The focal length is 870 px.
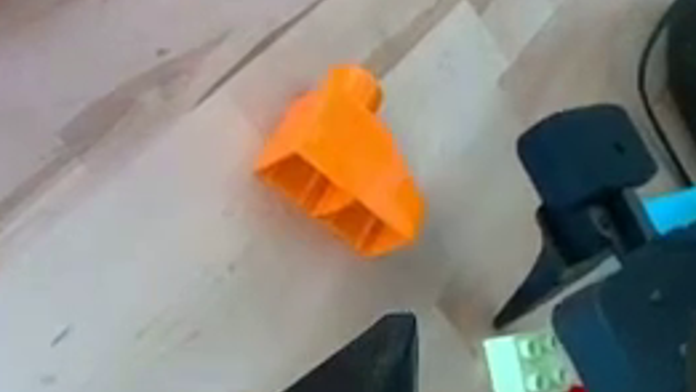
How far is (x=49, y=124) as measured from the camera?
1.014 ft

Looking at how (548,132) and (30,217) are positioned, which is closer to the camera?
(30,217)

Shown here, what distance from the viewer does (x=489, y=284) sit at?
1.346 feet

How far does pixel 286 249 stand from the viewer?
35.1 cm

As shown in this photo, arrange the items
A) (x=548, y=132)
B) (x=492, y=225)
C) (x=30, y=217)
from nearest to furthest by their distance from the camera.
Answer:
(x=30, y=217) → (x=548, y=132) → (x=492, y=225)

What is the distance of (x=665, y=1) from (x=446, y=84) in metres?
0.241

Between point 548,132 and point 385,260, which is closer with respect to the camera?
point 548,132

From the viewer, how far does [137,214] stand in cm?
31.9

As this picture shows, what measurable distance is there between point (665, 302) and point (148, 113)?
198 mm

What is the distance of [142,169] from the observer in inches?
12.78

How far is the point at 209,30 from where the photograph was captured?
14.01 inches

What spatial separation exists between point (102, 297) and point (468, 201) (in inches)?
7.09

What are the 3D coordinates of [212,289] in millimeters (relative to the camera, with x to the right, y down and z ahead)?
(-48, 34, 328)

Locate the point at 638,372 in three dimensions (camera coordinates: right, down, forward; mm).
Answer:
(94, 57, 270)

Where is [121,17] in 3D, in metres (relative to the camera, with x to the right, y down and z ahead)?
(-0.082, -0.066, 0.335)

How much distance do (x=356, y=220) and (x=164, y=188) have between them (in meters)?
0.078

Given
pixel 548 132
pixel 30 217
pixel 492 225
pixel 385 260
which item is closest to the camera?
pixel 30 217

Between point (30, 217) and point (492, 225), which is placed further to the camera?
point (492, 225)

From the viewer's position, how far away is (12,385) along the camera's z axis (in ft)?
0.927

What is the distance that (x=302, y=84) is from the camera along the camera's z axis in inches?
14.78

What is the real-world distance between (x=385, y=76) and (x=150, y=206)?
0.133 m

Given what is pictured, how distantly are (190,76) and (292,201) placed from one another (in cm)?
6.2

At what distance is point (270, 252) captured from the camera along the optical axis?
34.5cm
